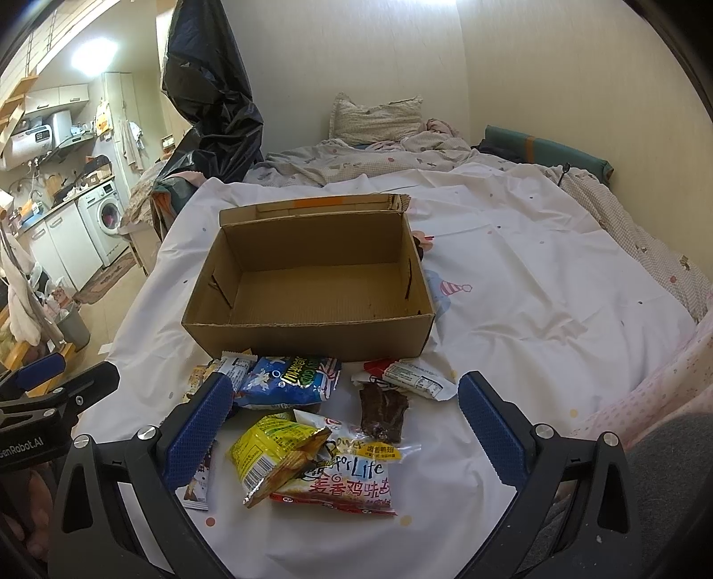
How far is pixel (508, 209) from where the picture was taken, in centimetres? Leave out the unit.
64.1

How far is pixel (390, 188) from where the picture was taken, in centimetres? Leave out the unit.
84.6

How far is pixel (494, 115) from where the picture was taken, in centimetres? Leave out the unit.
126.9

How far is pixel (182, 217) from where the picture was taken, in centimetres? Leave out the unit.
59.5

